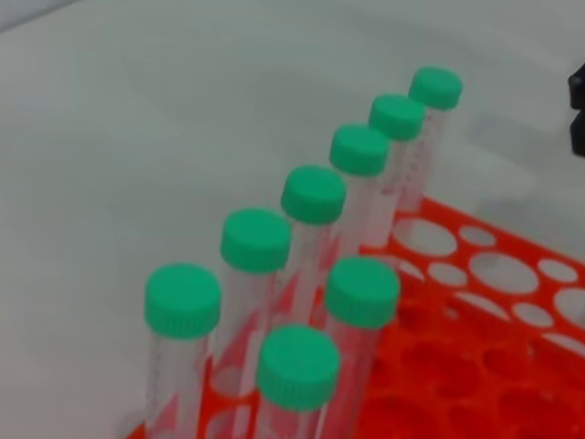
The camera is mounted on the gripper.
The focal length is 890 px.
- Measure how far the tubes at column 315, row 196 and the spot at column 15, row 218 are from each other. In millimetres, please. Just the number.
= 215
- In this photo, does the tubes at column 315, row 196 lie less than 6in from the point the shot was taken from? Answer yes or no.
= No
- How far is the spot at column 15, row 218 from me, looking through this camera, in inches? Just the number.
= 17.6
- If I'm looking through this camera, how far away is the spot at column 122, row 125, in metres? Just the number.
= 0.539
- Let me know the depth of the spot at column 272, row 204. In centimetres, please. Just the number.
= 49.8
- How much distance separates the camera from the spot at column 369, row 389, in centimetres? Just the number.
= 32.1
